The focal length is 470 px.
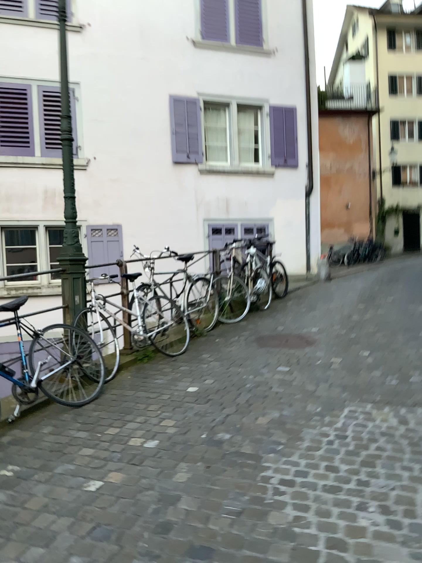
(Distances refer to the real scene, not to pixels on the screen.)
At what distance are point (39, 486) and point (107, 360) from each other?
83.2 inches

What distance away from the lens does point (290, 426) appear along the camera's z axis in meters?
3.02

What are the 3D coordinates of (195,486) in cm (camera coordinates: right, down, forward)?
(-7, 106, 236)

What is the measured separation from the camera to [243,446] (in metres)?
2.77

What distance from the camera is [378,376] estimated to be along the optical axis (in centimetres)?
393

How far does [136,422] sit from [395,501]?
5.47 feet

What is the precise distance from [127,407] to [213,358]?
135 centimetres

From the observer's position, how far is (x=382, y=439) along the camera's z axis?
9.16ft

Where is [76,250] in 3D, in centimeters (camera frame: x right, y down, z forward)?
(-115, -21, 406)

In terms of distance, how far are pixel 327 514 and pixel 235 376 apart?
6.49 ft

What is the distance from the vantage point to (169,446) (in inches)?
110

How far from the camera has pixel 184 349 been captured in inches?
195

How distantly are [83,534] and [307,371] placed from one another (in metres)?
2.53

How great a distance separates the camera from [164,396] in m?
3.63

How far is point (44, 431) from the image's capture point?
3.06 meters

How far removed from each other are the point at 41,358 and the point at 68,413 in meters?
0.44

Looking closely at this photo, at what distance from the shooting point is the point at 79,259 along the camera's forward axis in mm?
4051

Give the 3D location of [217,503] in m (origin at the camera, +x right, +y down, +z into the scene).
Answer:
(0.04, 1.07, 2.21)
